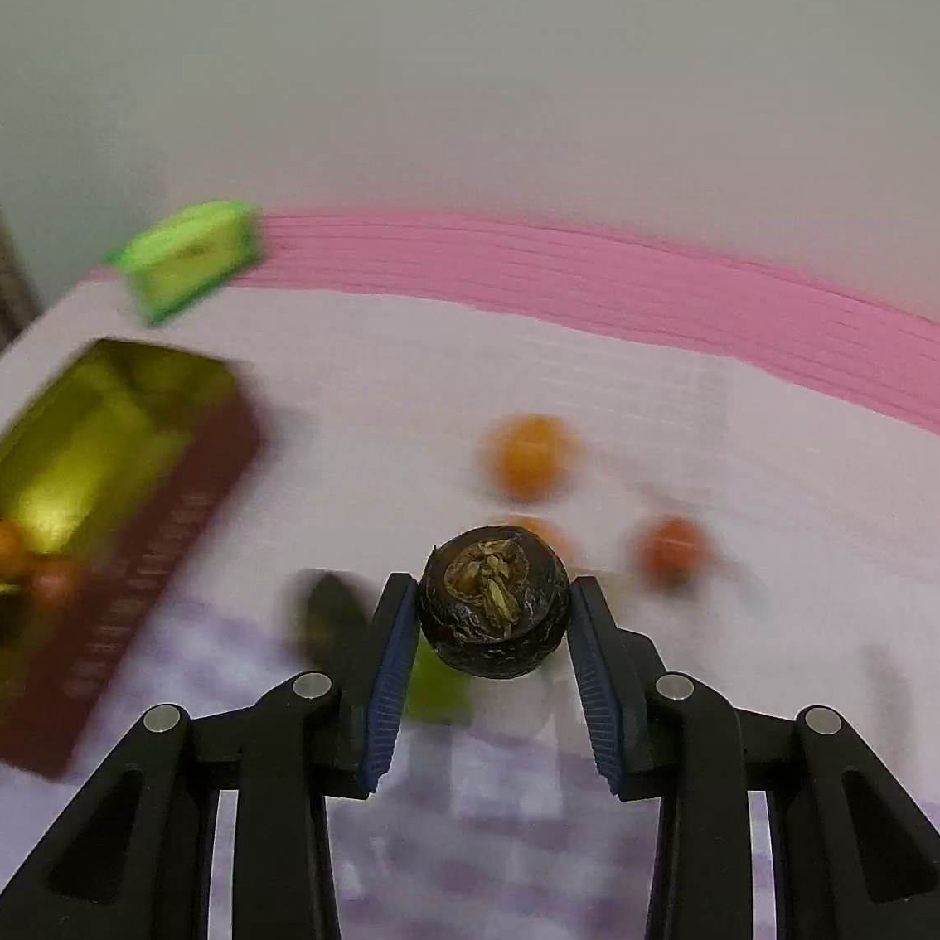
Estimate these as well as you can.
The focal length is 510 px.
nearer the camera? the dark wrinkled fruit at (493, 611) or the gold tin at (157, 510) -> the dark wrinkled fruit
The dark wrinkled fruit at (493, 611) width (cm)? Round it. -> 3cm
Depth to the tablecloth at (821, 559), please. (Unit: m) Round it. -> 0.20m
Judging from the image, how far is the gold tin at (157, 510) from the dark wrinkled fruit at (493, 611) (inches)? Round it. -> 7in
